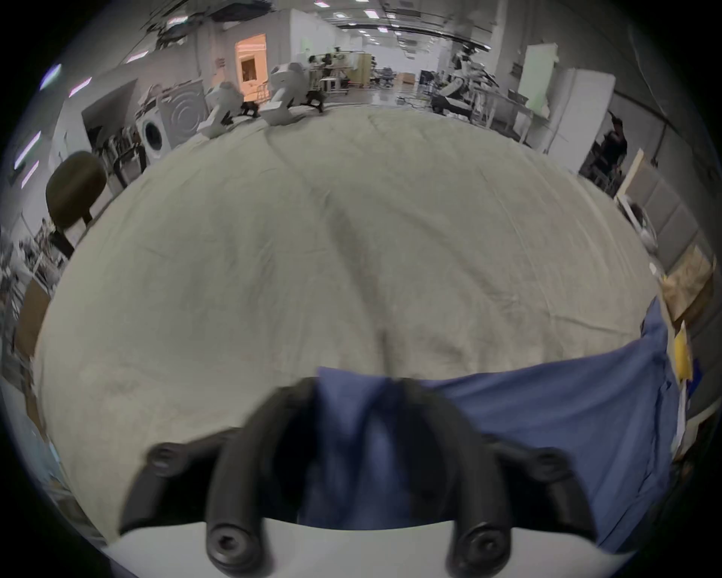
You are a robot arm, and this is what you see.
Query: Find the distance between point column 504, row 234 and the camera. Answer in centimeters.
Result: roughly 17.7 cm
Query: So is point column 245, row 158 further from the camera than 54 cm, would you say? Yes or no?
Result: no
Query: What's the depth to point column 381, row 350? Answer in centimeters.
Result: roughly 11.4 cm
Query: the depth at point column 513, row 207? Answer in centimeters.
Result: roughly 21.0 cm
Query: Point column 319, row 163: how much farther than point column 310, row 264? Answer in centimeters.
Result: roughly 9.2 cm
